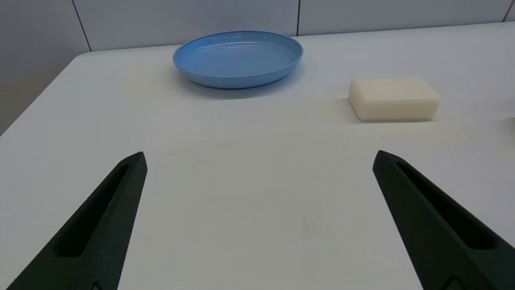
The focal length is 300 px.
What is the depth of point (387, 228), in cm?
23.7
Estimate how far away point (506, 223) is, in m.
0.233
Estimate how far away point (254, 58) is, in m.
0.504
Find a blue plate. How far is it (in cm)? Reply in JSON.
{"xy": [237, 59], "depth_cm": 50.6}
